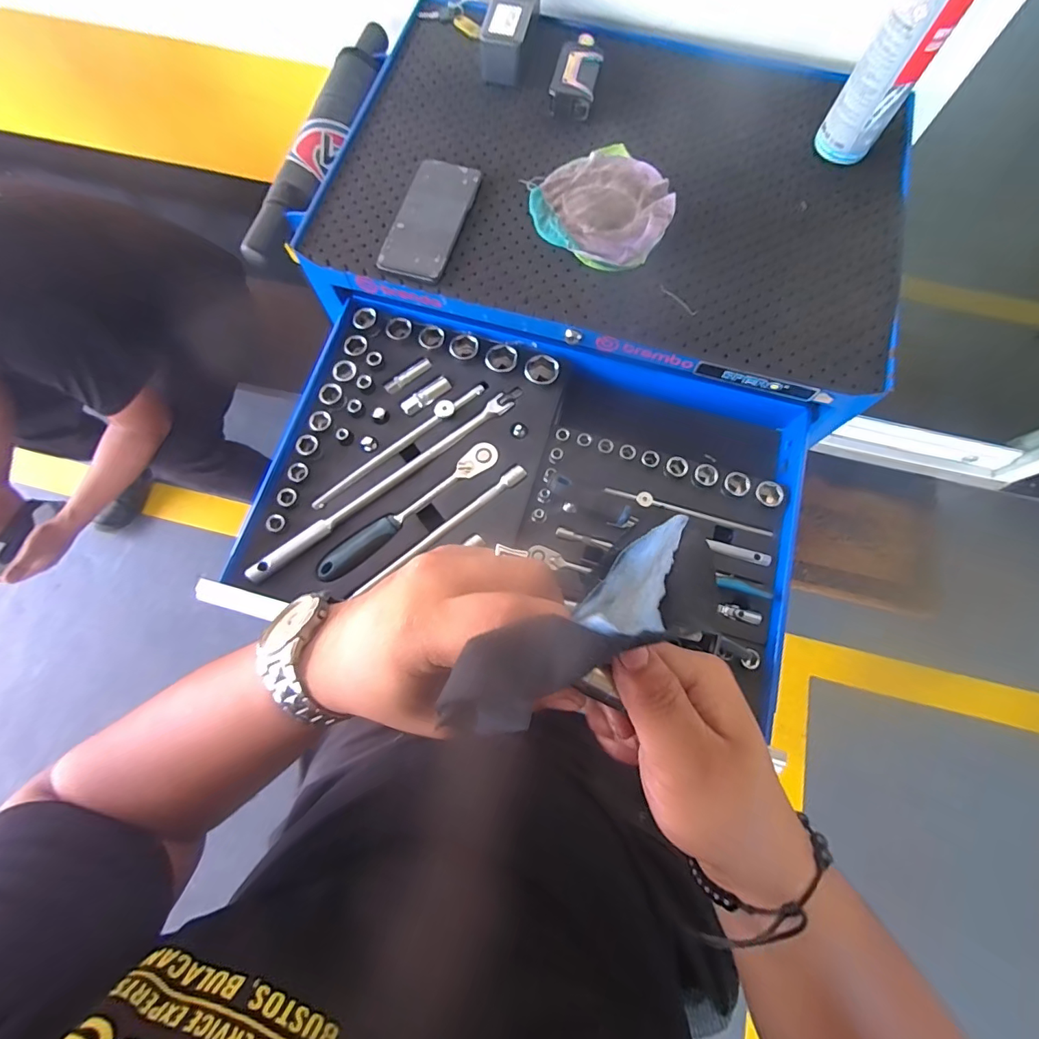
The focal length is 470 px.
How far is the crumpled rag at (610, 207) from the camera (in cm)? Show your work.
Edges: (527, 207), (676, 207)
Actual span parallel to the image plane ~ 17.3 cm
Apparent span = 676 - 527 = 149 px
Distance from the camera = focal length * actual span / apparent span = 470 * 17.3 / 149 = 54.6 cm
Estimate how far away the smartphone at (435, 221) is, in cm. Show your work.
Edges: (452, 163), (404, 278)
Actual span parallel to the image plane ~ 14.5 cm
Apparent span = sqrt((452 - 404)**2 + (278 - 163)**2) = 125 px
Distance from the camera = focal length * actual span / apparent span = 470 * 14.5 / 125 = 54.5 cm
